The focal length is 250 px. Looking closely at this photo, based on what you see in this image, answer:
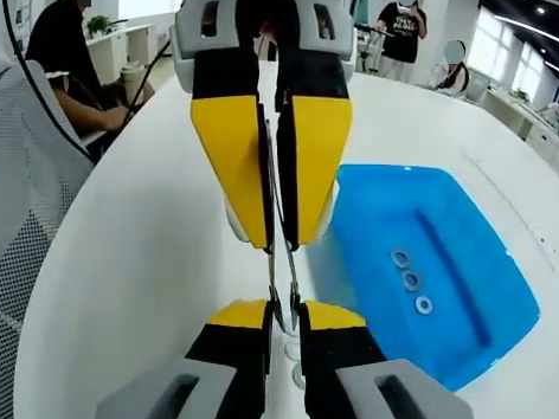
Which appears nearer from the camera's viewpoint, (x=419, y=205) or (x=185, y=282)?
(x=185, y=282)

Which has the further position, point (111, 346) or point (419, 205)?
point (419, 205)

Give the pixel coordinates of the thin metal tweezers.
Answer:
(280, 219)

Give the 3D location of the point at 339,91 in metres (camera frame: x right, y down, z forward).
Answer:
(0.020, -0.040, 0.077)

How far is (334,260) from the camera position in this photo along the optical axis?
0.608 ft

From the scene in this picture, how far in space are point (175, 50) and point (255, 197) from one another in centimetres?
6.5

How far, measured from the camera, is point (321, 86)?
7.7 cm

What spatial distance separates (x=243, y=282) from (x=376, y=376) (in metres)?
0.123

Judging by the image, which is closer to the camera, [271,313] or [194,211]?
[271,313]

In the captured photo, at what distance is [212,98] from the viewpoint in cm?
7.1

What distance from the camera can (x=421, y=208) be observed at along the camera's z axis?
0.223m

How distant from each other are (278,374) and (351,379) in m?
0.087

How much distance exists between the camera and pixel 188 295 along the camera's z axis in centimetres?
15.2

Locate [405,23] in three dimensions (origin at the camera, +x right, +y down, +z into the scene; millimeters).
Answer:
(1115, -1636, 1547)

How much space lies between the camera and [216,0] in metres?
0.076

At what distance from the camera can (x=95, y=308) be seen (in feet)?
0.421

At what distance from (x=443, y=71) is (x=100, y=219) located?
3013 mm

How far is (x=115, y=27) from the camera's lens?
2433mm
